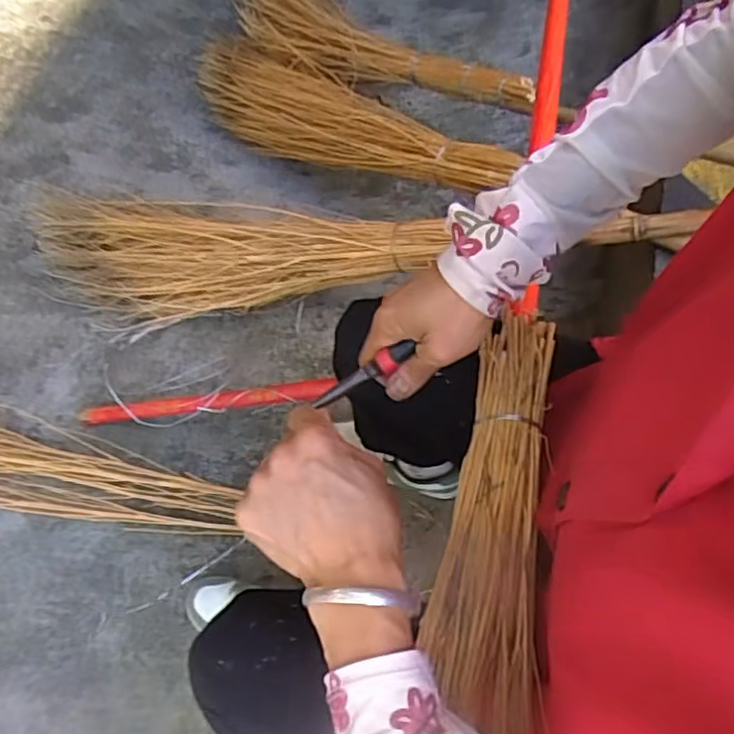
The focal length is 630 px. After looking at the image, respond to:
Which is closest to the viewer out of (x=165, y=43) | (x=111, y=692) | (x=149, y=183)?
(x=111, y=692)

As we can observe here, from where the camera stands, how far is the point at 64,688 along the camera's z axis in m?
0.861

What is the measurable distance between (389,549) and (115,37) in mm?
1408

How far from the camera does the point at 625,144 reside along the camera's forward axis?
0.368m

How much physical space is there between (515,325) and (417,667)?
0.276 m

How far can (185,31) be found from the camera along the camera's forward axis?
1342mm

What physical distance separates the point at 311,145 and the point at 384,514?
2.774 ft

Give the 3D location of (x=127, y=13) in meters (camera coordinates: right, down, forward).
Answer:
(-0.526, -0.777, 1.388)

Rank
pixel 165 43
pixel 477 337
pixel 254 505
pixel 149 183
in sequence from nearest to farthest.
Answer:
pixel 254 505 → pixel 477 337 → pixel 149 183 → pixel 165 43

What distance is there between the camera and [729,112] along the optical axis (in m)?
0.358

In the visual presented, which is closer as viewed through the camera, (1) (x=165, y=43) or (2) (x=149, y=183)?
(2) (x=149, y=183)

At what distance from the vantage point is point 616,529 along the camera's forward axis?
0.916 feet

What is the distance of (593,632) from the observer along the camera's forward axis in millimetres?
260

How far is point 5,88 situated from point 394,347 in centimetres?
129.1

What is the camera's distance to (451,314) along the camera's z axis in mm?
404

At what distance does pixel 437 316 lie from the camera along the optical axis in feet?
1.331

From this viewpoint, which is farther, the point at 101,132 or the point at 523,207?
the point at 101,132

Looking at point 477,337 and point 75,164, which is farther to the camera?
point 75,164

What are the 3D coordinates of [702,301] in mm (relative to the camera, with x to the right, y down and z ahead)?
(155, -30, 292)

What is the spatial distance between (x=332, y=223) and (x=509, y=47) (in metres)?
0.734

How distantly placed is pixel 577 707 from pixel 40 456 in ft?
2.987

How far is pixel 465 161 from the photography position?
89.4 cm

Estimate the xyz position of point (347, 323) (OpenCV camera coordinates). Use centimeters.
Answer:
(-1.9, -4.2, 61.5)
